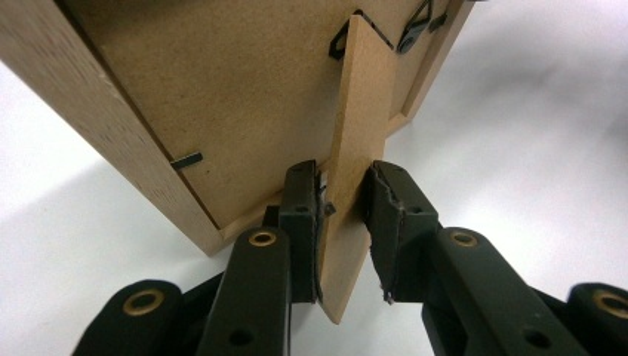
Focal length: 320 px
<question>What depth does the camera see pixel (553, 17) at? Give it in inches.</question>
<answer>8.4 inches</answer>
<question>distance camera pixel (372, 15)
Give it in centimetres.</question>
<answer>8.9 centimetres</answer>
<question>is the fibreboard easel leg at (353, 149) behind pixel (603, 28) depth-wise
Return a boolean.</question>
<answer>False</answer>
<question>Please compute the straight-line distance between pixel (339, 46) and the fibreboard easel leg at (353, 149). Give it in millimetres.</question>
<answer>29 millimetres</answer>
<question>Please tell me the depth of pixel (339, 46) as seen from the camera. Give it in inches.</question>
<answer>3.5 inches</answer>
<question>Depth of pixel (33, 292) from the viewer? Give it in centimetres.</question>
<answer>12.6 centimetres</answer>
